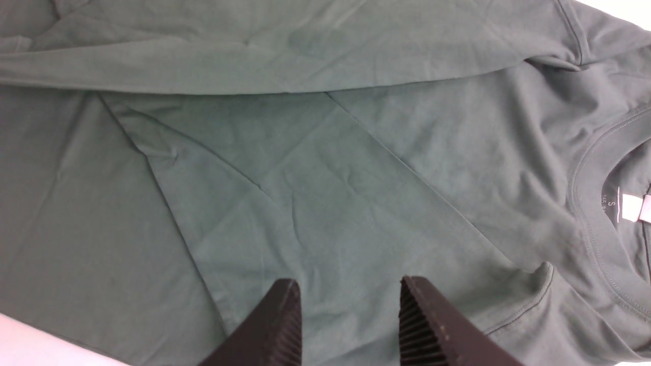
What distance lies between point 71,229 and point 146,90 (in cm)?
13.3

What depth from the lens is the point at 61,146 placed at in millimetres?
407

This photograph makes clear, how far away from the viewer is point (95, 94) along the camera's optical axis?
1.376ft

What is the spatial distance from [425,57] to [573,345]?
0.874 ft

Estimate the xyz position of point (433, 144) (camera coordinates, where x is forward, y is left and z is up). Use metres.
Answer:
(0.397, -0.084, 0.040)

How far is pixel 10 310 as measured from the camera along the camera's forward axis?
371mm

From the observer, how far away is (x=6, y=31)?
0.441 metres

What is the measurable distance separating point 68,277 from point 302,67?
0.866 ft

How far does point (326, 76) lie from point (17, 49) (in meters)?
0.294

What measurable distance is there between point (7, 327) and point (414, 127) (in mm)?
371

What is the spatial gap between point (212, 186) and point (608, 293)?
0.328m

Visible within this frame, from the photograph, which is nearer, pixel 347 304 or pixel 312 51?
pixel 347 304

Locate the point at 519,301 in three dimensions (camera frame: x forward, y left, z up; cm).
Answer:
(34.0, -13.5, -8.1)

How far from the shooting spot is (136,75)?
41.5 cm

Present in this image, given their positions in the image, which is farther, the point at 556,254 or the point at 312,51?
the point at 312,51

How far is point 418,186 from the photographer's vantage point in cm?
38.5

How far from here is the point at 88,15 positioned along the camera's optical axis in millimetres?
440

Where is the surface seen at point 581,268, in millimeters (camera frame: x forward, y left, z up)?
(365, -193, -61)

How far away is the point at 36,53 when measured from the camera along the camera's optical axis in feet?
1.414

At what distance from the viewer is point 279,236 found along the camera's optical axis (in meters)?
0.379
